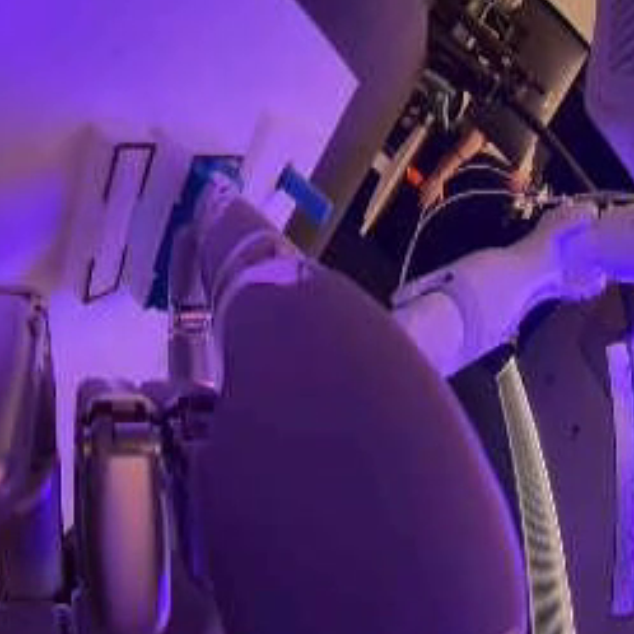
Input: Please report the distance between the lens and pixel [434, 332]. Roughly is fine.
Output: ~42 centimeters
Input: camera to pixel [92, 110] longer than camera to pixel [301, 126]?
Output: no
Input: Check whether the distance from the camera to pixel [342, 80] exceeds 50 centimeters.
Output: no
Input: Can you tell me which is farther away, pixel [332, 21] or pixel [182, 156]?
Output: pixel [332, 21]
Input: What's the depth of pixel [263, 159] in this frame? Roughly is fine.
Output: ~23 centimeters
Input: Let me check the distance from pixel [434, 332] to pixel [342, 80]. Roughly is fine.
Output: ~25 centimeters
